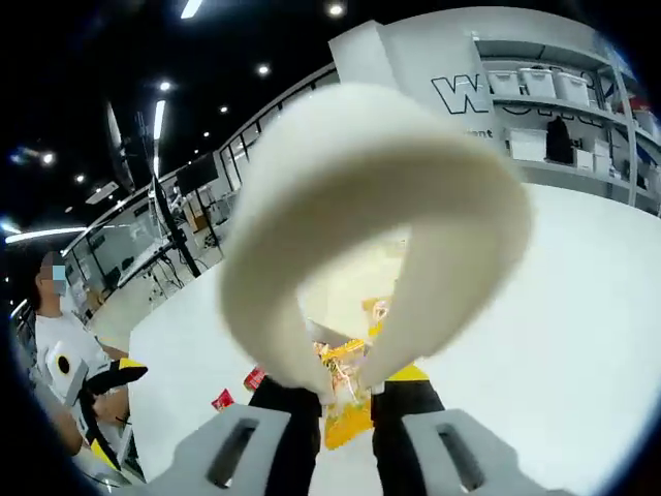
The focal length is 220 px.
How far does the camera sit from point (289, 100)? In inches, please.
Maybe 127.3in.
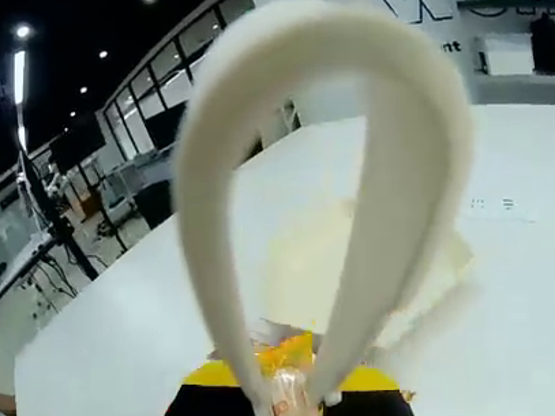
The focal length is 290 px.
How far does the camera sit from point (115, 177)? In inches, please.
Maybe 152.9in.
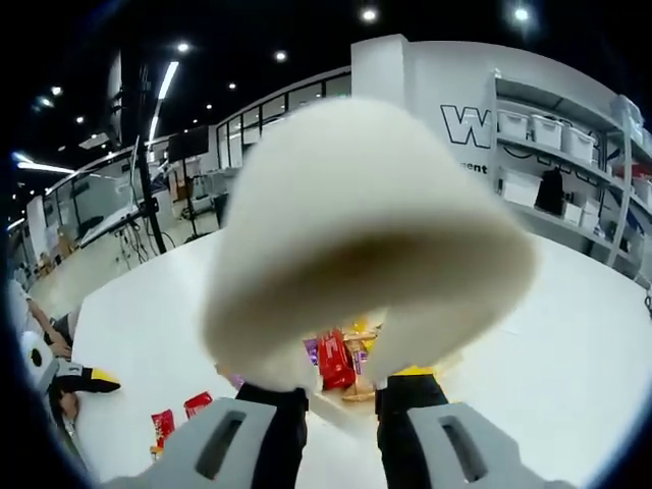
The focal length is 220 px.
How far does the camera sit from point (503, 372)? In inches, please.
Maybe 6.6in.
